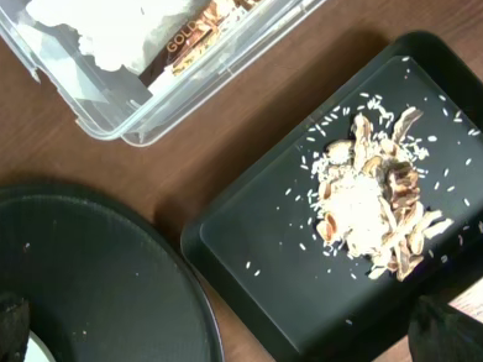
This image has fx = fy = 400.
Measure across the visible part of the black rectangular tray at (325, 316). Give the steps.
True size ≈ 18.9 cm
Edge pixels: (297, 127), (449, 299)
Apparent size = √((449 - 297)² + (299 - 127)²) = 230 px
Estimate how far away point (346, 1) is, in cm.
35.7
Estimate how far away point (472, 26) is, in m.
0.343
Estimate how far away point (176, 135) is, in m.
0.385
